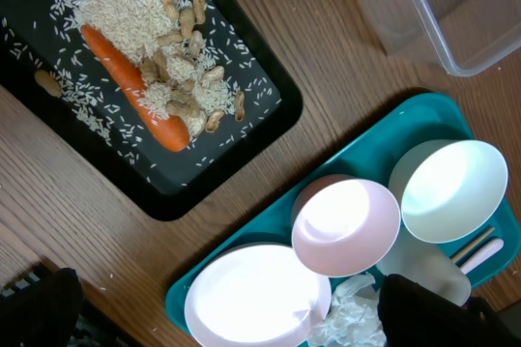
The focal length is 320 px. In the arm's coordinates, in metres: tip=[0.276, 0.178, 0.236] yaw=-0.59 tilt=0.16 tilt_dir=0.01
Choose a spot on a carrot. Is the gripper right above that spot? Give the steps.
Carrot: at (170, 133)
Spot straight below the gripper: (199, 124)
Offset right in the image ≈ -0.027 m
Offset up in the image ≈ -0.004 m
Image right, in the arm's axes = (cos(yaw), sin(yaw)) = (cos(-0.59), sin(-0.59)) = (0.831, -0.556)
Image up, in the arm's axes = (-sin(yaw), cos(yaw)) = (0.556, 0.831)
Move = offset right · image right + offset up · image up = -0.027 · (0.831, -0.556) + (-0.004) · (0.556, 0.831) = (-0.025, 0.012) m
Goal = tip + move = (0.276, 0.178) + (-0.025, 0.012) = (0.251, 0.190) m
Distance to move = √((-0.025)² + 0.012²) = 0.028 m
Lined up (within 0.02 m)? 0.028 ≥ 0.02, so no
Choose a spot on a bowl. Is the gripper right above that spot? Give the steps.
Bowl: at (344, 209)
Spot straight below the gripper: (199, 124)
Offset right in the image ≈ 0.169 m
Offset up in the image ≈ -0.103 m
Image right, in the arm's axes = (cos(yaw), sin(yaw)) = (cos(-0.59), sin(-0.59)) = (0.831, -0.556)
Image up, in the arm's axes = (-sin(yaw), cos(yaw)) = (0.556, 0.831)
Move = offset right · image right + offset up · image up = 0.169 · (0.831, -0.556) + (-0.103) · (0.556, 0.831) = (0.083, -0.180) m
Goal = tip + move = (0.276, 0.178) + (0.083, -0.180) = (0.359, -0.002) m
Distance to move = √(0.083² + (-0.180)²) = 0.198 m
Lined up (within 0.02 m)? 0.198 ≥ 0.02, so no
